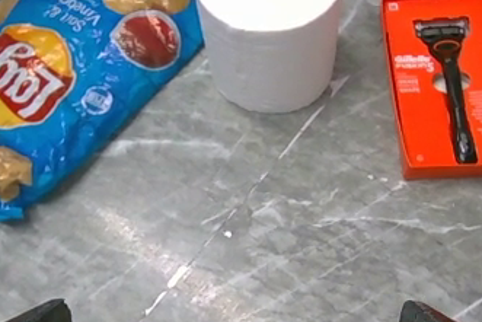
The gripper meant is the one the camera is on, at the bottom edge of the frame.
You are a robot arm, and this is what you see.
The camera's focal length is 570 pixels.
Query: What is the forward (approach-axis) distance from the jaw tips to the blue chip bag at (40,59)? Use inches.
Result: Around 13.2 inches to go.
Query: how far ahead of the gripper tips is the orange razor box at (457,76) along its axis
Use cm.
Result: Looks like 32.1 centimeters.
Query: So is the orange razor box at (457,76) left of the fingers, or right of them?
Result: From what I can see, right.
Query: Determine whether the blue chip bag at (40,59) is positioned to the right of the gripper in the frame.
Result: Nope.
